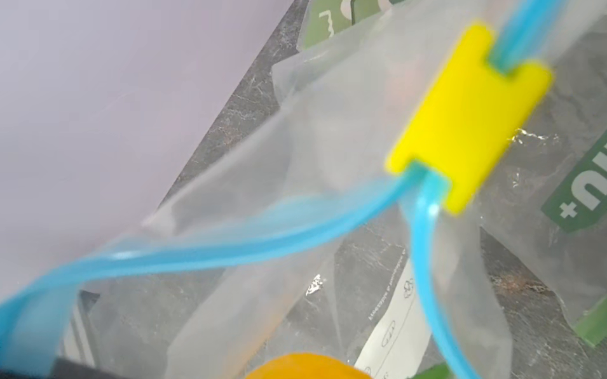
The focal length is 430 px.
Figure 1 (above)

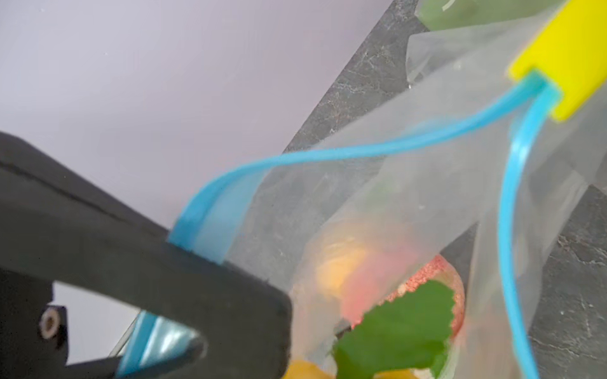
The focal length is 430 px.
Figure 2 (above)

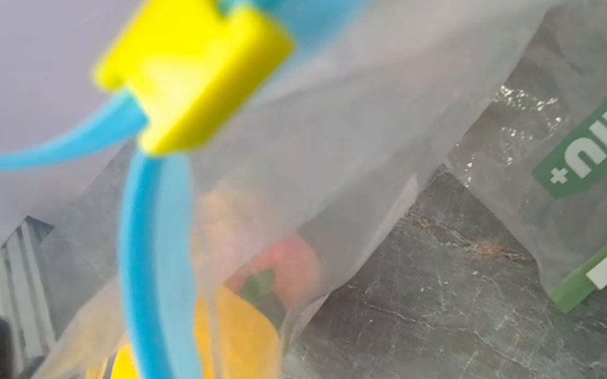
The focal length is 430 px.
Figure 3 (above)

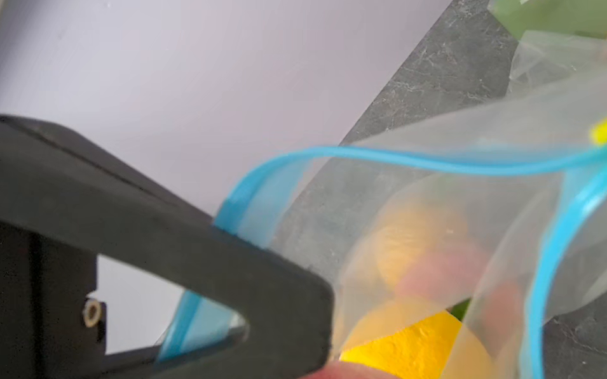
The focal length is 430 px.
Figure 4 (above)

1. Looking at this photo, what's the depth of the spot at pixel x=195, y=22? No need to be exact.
~0.53 metres
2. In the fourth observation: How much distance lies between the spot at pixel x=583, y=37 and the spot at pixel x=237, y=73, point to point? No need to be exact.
~0.39 metres
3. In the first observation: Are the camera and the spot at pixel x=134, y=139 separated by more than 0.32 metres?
Yes
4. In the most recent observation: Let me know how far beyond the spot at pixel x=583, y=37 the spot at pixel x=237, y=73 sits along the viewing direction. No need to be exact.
~0.29 metres
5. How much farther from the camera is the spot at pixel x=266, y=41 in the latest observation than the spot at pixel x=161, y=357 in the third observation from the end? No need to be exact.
0.47 metres
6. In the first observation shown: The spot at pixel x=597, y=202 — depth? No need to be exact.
~0.22 metres
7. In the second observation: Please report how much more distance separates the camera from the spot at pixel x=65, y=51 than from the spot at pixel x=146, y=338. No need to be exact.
~0.44 metres
